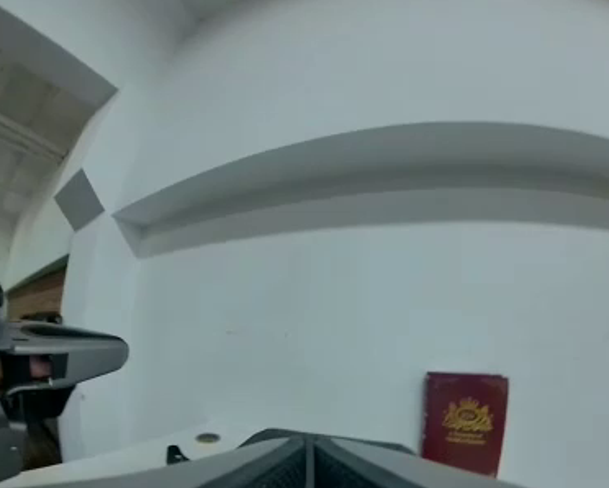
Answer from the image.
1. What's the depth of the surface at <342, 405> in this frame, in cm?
48.0 centimetres.
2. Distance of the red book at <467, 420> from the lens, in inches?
13.2 inches.
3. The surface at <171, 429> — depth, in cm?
62.8 centimetres.
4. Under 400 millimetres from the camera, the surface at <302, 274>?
No.
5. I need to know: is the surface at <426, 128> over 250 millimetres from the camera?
Yes.
